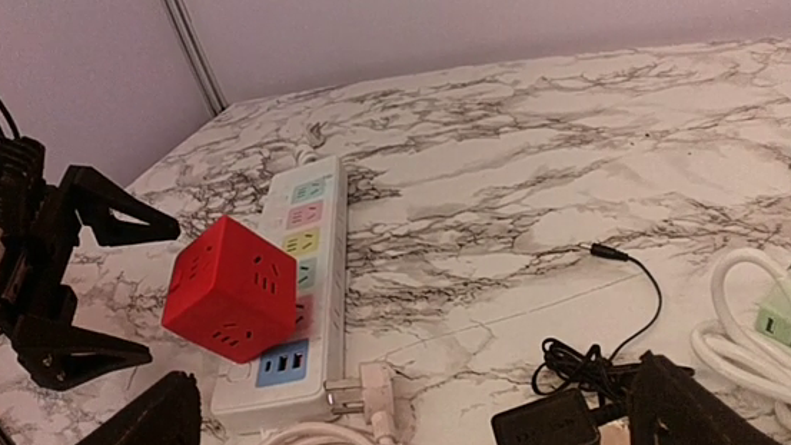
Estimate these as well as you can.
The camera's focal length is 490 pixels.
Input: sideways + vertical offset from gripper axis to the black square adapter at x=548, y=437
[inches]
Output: 1.9 right; 2.5 down
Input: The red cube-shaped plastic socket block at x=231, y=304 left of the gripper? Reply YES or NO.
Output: YES
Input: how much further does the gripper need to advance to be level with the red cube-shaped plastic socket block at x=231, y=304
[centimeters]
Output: 12.7
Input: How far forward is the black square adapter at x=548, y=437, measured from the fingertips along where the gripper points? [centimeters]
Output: 2.6
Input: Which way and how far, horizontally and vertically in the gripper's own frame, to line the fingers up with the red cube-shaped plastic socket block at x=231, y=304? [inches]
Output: 3.7 left; 3.7 down
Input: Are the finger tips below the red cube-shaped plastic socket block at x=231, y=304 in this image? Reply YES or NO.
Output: YES
